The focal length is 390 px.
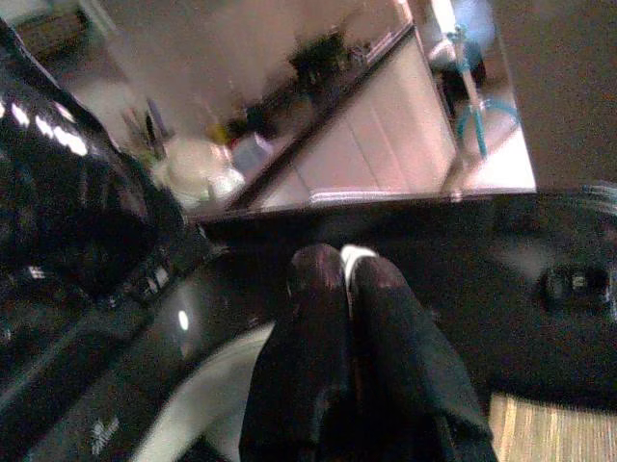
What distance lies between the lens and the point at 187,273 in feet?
1.459

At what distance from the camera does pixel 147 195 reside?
1.330 feet

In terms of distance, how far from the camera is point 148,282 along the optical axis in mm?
419

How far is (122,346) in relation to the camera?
409 millimetres

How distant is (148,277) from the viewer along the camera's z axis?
1.371 ft

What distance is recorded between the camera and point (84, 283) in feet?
1.235

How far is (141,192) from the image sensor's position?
0.401 metres

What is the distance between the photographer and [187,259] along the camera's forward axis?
1.439ft

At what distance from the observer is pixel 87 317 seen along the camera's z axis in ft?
1.244
